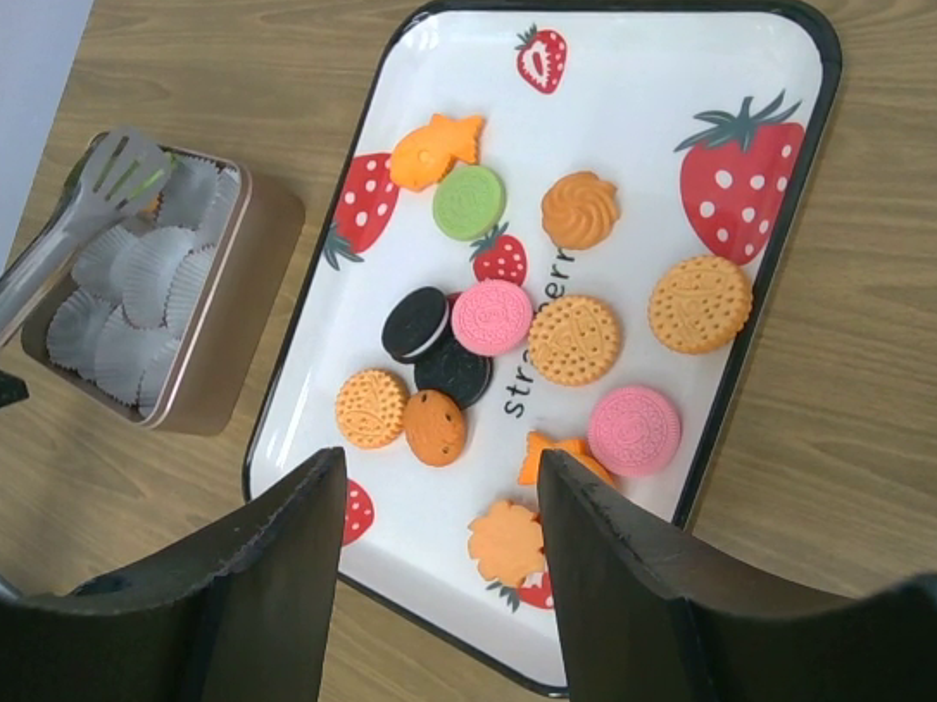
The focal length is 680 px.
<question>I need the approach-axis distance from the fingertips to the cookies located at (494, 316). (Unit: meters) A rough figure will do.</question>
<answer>around 0.18 m</answer>
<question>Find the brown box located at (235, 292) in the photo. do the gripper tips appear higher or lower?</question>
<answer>lower</answer>
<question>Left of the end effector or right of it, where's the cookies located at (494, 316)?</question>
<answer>right</answer>
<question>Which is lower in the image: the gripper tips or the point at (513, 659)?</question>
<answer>the point at (513, 659)</answer>
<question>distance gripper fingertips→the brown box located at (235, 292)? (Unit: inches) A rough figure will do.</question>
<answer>around 13 in</answer>
